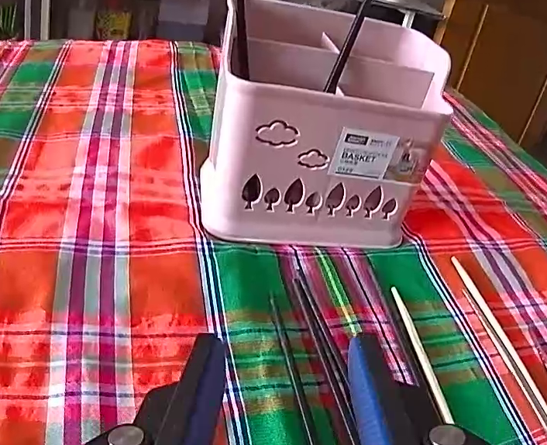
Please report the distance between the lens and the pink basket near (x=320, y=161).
11.5 inches
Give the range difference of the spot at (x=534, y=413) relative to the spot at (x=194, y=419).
6.1 inches
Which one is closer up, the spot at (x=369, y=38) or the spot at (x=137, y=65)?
The spot at (x=369, y=38)
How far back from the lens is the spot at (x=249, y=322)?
10.3 inches
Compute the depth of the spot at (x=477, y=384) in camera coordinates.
10.0 inches
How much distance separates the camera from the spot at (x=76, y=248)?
10.7 inches
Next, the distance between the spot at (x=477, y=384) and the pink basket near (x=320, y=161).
6.6 inches
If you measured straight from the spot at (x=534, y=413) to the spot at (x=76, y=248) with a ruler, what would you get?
11.7 inches
